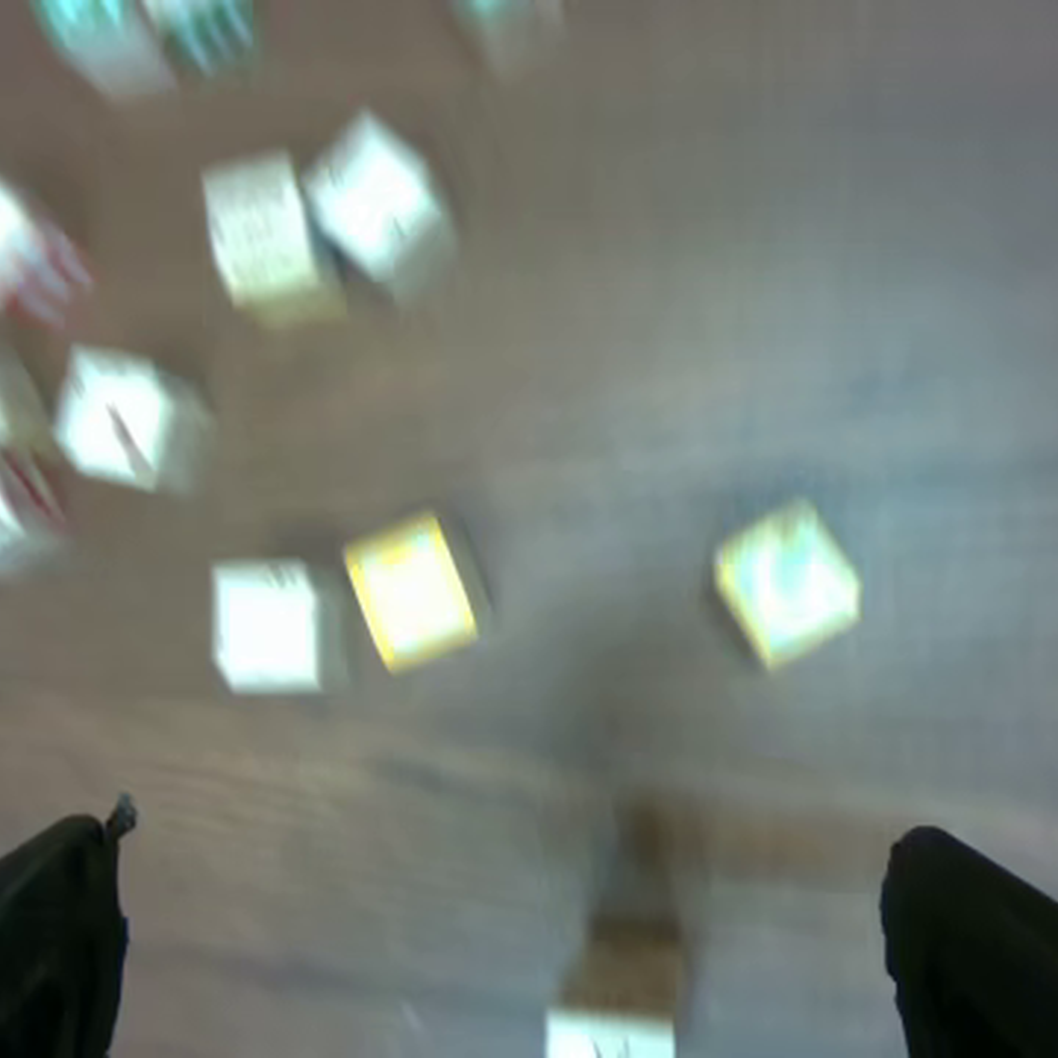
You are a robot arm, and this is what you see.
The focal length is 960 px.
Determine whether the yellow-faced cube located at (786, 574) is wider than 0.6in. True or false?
True
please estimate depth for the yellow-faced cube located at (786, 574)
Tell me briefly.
Roughly 10.1in.
